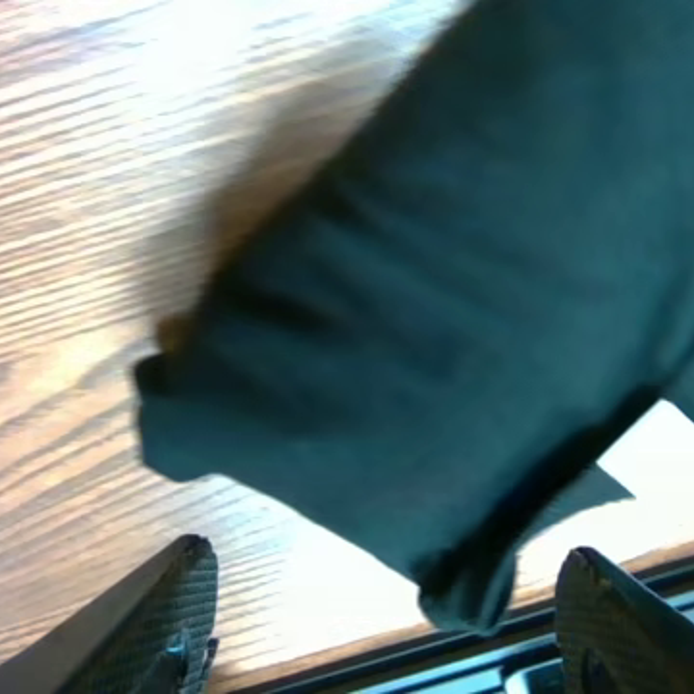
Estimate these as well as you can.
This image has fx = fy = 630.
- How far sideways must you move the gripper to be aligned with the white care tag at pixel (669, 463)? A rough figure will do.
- 13 centimeters right
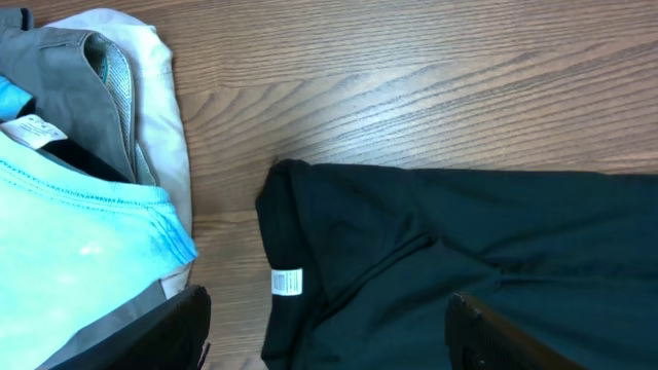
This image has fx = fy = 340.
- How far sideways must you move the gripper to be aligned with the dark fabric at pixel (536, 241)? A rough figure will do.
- 22 centimeters right
